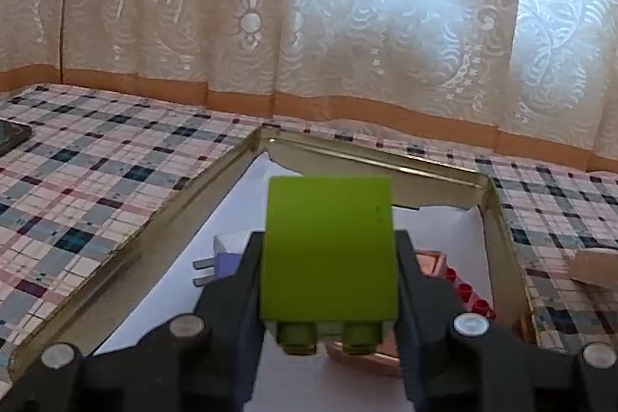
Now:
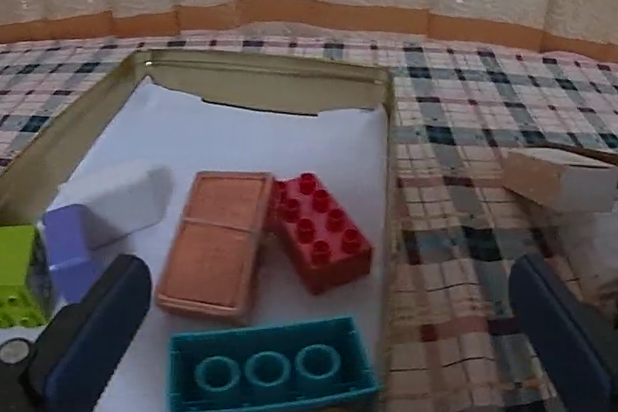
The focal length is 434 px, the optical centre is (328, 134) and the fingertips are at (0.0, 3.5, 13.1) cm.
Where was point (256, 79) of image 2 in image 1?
[364, 170]
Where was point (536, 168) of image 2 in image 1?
[604, 260]
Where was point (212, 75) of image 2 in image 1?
[322, 160]
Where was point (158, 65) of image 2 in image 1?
[277, 143]
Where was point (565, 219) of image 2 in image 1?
out of view
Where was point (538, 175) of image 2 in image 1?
[606, 266]
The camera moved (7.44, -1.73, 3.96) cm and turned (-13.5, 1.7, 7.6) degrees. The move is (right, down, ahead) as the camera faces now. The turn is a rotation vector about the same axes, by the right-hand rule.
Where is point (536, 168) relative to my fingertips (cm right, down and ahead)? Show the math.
In image 1: (604, 260)
Lens distortion: too large to triangulate
Estimated depth ~ 22.5 cm
Right of the camera ~ 11.8 cm
Down from the camera ~ 1.9 cm
Offset = (right, down, depth) - fingertips = (11.8, 1.9, 22.5) - (0.0, 3.5, 13.1) = (11.8, -1.6, 9.4) cm
Between the fingers? no
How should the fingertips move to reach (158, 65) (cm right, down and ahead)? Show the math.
In image 1: (277, 143)
Lens distortion: too large to triangulate
Estimated depth ~ 31.6 cm
Right of the camera ~ -13.2 cm
Down from the camera ~ -5.4 cm
Offset = (right, down, depth) - fingertips = (-13.2, -5.4, 31.6) - (0.0, 3.5, 13.1) = (-13.2, -8.9, 18.5) cm
Between the fingers? no
